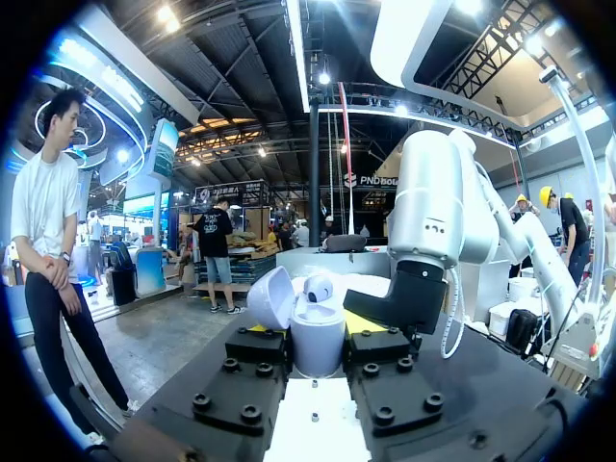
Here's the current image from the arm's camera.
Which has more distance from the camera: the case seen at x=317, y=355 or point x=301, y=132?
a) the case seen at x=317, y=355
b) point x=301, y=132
b
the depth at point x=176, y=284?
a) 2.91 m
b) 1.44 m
a
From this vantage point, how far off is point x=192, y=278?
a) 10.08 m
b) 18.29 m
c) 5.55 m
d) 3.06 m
d
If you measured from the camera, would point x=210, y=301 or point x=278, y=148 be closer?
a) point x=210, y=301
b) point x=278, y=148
a
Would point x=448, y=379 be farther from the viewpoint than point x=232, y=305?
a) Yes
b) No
b
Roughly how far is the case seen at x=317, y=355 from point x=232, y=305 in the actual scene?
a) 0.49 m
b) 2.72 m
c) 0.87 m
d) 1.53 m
b
